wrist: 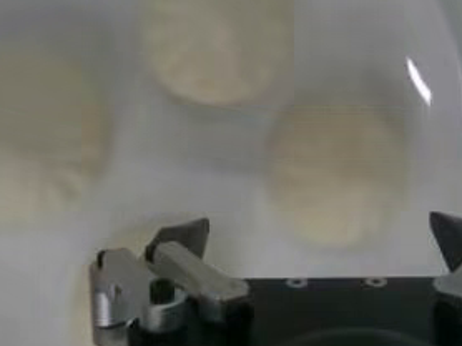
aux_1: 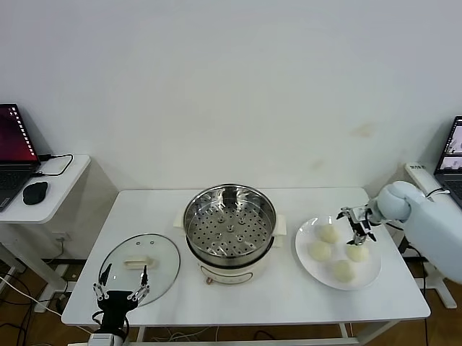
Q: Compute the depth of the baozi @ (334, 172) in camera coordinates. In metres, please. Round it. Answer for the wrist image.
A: 0.31
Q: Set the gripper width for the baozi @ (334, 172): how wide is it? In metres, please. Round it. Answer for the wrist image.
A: 0.08
